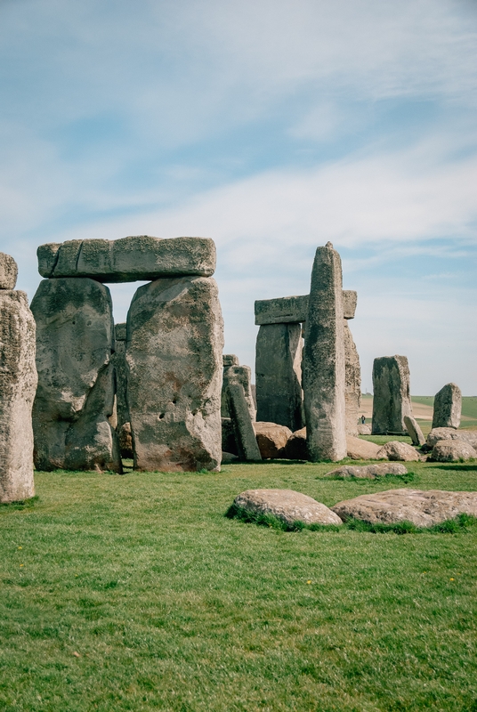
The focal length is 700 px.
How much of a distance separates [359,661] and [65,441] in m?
9.82

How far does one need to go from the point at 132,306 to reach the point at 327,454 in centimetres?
499

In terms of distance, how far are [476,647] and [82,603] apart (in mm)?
2641

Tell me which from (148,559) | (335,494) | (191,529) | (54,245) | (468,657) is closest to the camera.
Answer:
(468,657)

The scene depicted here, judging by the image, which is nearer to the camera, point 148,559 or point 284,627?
point 284,627

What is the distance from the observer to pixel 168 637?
425cm

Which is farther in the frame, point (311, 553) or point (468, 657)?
point (311, 553)

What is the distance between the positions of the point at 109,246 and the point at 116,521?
6.66 metres

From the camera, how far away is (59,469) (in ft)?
41.9

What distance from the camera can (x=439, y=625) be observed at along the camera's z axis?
170 inches

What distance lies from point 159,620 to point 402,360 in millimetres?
20869

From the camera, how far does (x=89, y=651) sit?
162 inches

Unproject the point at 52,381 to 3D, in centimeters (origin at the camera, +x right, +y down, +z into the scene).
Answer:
(-343, 47, 1281)

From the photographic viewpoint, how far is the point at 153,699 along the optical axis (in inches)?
139

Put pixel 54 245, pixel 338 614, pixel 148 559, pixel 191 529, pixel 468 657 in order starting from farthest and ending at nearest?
pixel 54 245 > pixel 191 529 > pixel 148 559 > pixel 338 614 > pixel 468 657

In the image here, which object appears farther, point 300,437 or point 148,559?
point 300,437

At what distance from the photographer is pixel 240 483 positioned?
10.6m

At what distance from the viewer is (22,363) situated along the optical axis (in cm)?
830

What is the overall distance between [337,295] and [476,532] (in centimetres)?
860

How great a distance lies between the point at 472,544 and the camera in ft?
20.6

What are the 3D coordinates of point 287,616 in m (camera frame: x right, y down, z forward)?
(0.32, 1.72, 4.59)

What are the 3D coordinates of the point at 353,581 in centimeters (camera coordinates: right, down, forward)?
(87, 171, 527)

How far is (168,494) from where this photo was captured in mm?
9602
